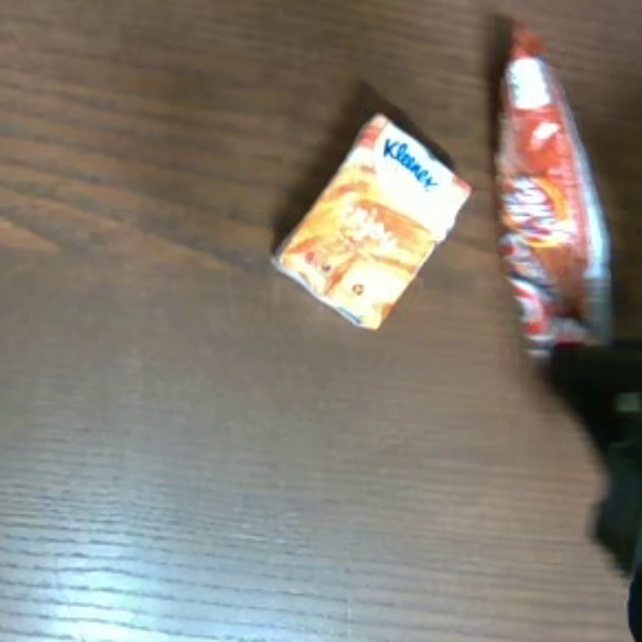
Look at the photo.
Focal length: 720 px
estimated width of the packet at pixel 367,234 (centimeters) = 5
max dimension of the packet at pixel 367,234 (centimeters) = 7
